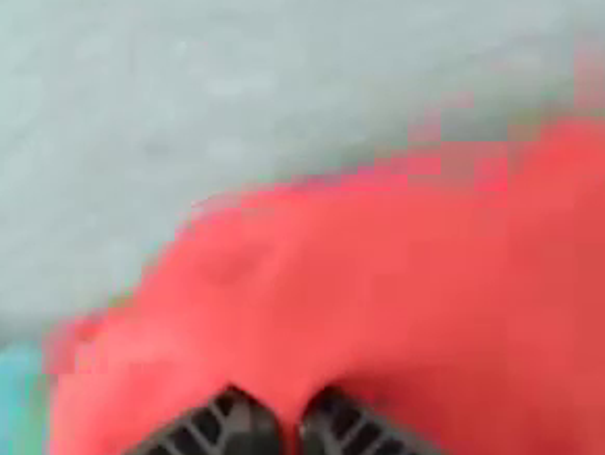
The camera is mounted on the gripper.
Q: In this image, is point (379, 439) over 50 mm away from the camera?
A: Yep
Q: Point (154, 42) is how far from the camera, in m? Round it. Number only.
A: 0.38
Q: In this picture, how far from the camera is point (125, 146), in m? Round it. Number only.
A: 0.36
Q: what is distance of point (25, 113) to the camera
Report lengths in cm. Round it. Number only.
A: 38
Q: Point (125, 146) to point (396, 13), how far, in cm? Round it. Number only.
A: 11
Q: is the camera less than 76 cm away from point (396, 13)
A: Yep
